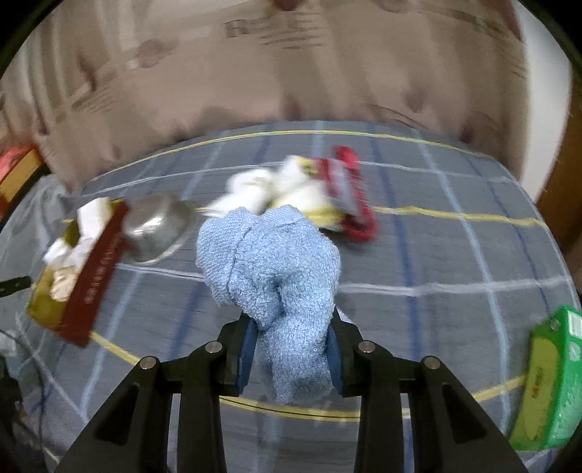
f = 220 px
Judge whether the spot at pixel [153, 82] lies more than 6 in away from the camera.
yes

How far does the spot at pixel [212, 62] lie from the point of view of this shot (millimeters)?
327 mm from the camera.

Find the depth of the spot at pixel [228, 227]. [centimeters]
Approximately 10.3 cm.

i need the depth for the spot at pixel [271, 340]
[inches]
About 3.9 in from the camera.

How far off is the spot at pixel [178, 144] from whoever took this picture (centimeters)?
Estimated at 47.6 cm.

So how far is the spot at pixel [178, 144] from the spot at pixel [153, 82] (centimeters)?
Close to 18.7 cm.

